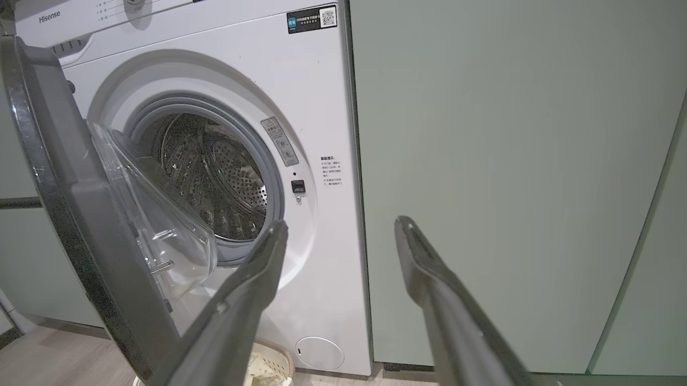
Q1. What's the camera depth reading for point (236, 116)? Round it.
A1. 41 cm

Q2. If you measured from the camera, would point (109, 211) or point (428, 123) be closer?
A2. point (109, 211)

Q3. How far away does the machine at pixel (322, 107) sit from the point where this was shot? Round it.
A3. 36 cm

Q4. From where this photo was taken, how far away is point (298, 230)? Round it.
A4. 47 cm

